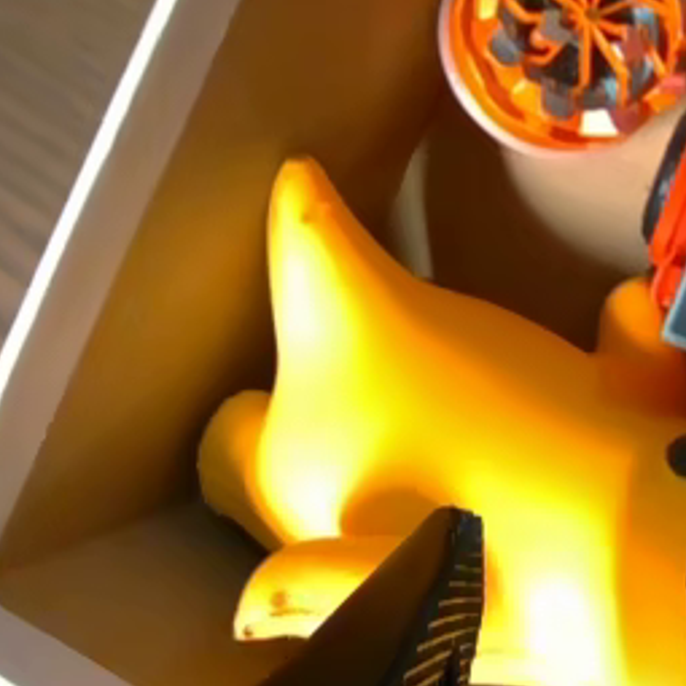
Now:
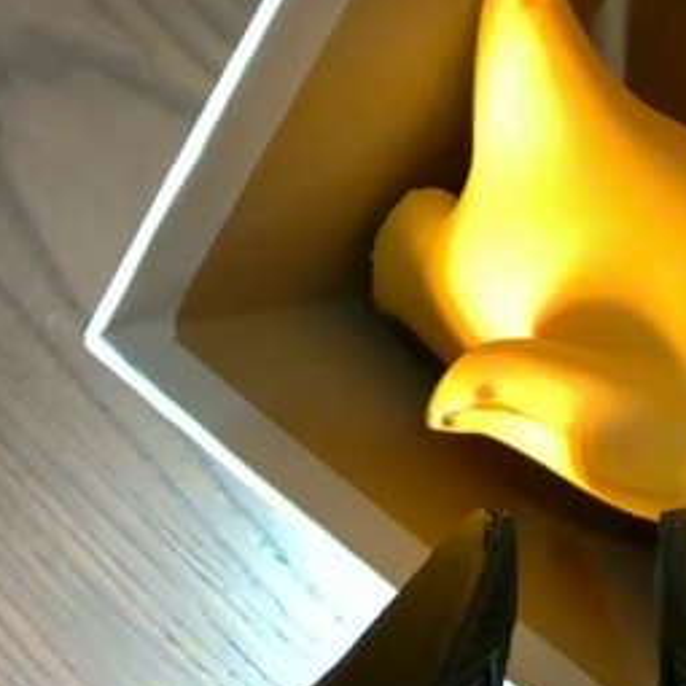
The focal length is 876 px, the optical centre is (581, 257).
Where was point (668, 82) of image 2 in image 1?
[465, 252]
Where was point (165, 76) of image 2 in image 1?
out of view
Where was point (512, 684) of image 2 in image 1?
out of view
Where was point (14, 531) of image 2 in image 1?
out of view
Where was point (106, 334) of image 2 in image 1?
out of view
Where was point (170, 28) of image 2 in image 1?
out of view
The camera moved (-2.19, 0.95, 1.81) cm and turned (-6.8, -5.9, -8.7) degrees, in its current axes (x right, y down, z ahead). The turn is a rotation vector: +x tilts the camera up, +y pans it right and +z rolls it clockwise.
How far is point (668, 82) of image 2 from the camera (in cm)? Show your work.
Match in image 1: (465, 252)
Lens distortion: small
Without the rotation = (465, 252) rotated by (6.8, 5.9, 8.7) degrees = (565, 138)
Disparity in x = 565 - 668 = -103 px
Pixels from centre = 565 - 581 = -16 px
Depth = (focal length * move right - pixels from centre * move ahead) / disparity = (876 * (-2.19) - (-16) * 1.81) / (-103) = (-1918.44 - (-28.96)) / (-103) = -1889.48 / (-103) = 18.3 cm
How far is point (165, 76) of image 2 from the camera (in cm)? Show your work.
Match in image 1: out of view, so can't triangulate
Depth by eye: about 22.5 cm
